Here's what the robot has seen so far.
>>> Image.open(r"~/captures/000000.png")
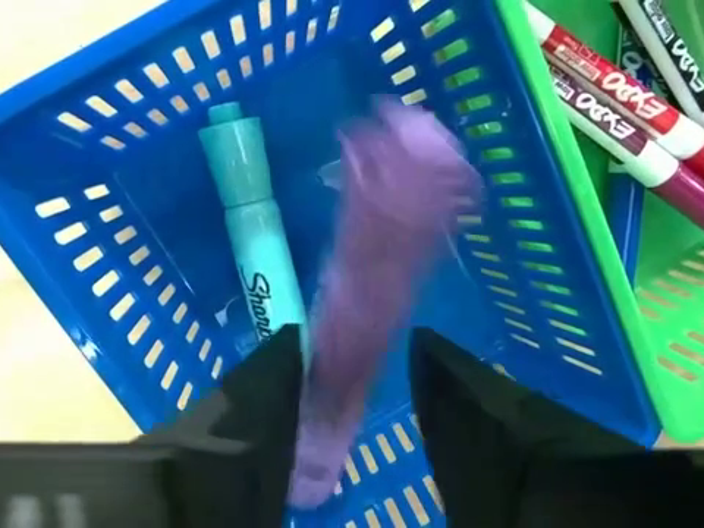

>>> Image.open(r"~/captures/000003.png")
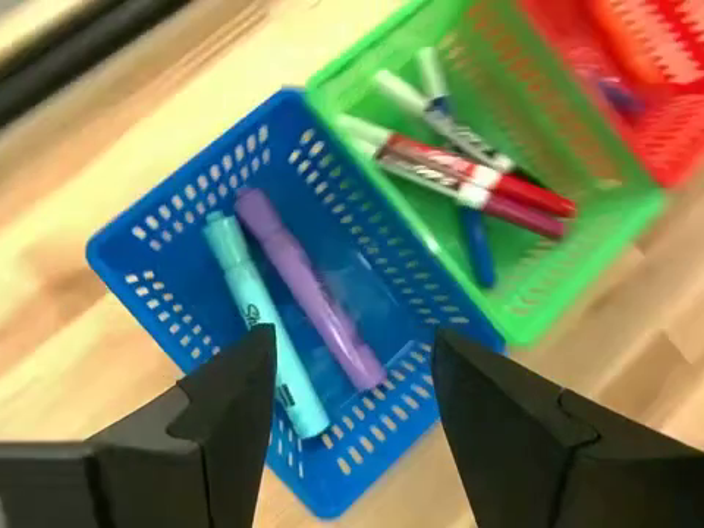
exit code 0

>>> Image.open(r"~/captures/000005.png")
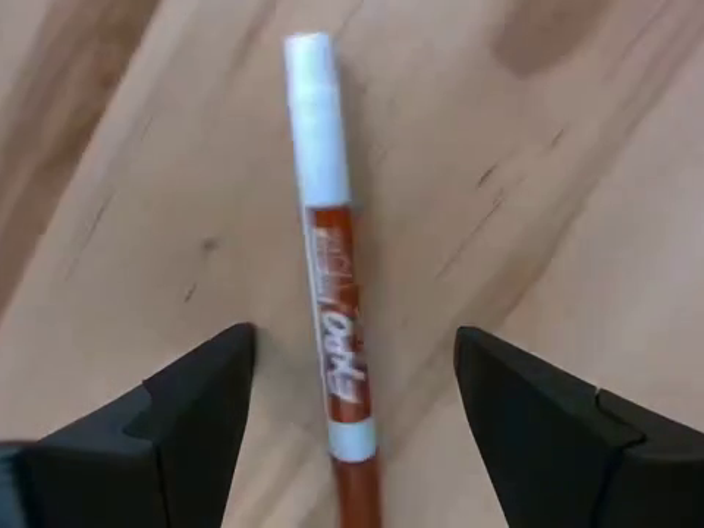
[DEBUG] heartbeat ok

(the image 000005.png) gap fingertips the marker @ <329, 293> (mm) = 20
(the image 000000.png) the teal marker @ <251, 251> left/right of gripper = left
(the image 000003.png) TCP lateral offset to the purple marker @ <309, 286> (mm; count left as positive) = 16
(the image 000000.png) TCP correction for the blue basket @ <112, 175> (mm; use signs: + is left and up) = (71, 34)
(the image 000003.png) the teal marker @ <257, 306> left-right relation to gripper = left
